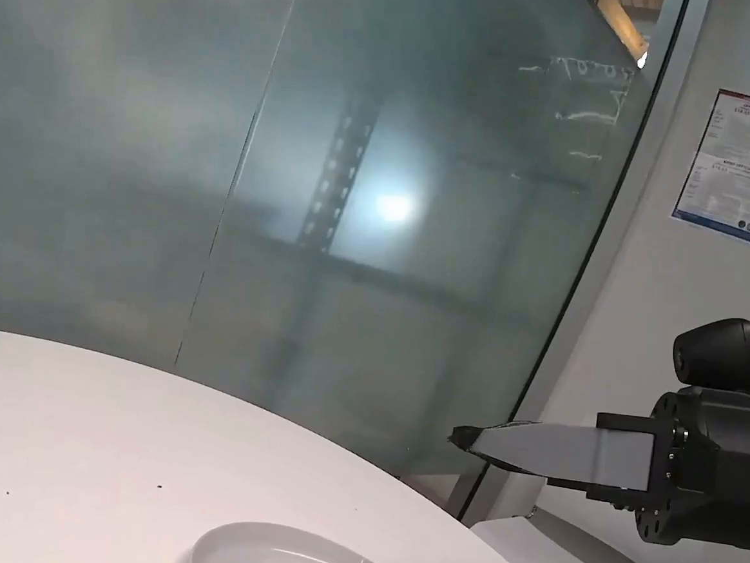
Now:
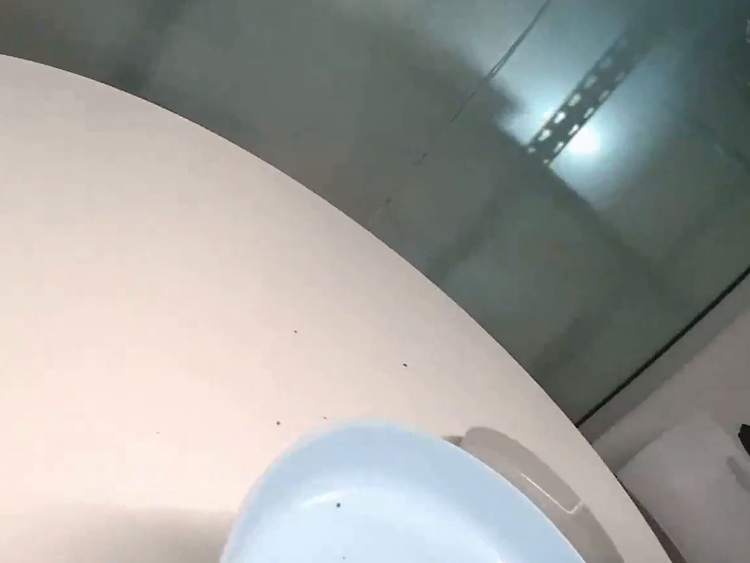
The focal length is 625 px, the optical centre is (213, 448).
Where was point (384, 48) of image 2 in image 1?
[125, 202]
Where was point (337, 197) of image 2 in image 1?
[139, 343]
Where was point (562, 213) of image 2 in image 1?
[364, 287]
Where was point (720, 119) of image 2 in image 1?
[482, 149]
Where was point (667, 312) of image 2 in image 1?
[518, 339]
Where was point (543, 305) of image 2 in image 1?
[390, 374]
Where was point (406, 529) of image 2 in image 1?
out of view
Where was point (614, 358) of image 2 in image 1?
[488, 398]
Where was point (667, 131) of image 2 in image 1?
[433, 181]
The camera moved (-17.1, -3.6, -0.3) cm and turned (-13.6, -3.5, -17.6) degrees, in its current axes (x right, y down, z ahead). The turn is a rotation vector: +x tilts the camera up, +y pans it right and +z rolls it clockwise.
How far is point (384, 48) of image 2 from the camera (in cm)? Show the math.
In image 1: (125, 202)
Lens distortion: too large to triangulate
Depth by eye ≈ 83.6 cm
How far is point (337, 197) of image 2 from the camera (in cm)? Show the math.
In image 1: (139, 343)
Lens distortion: small
With the camera's turn undone = (139, 343) rotated by (13.6, 3.5, 17.6) degrees = (234, 171)
Shift in x = 234 - 337 = -103 px
Pixels from centre = 234 - 213 = 21 px
Depth = (focal length · move right - pixels from centre · move ahead) / shift = (625 · (-17.1) - 21 · (-0.3)) / (-103) = (-10687.5 - (-6.3)) / (-103) = -10681.2 / (-103) = 103.7 cm
